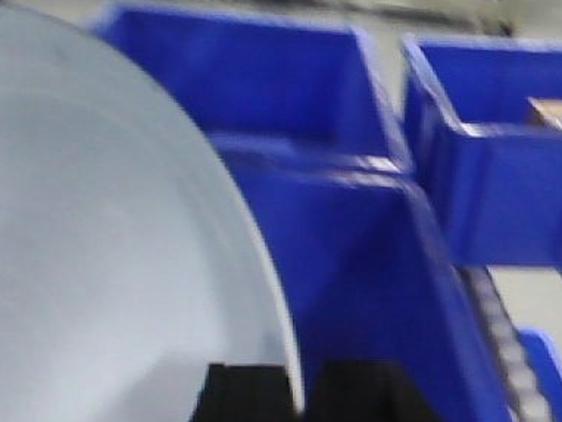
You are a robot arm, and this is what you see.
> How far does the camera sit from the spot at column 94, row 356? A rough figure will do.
Around 16 cm.
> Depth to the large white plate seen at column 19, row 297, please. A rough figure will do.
I'd estimate 17 cm.
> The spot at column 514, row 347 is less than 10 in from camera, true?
no
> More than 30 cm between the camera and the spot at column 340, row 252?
yes
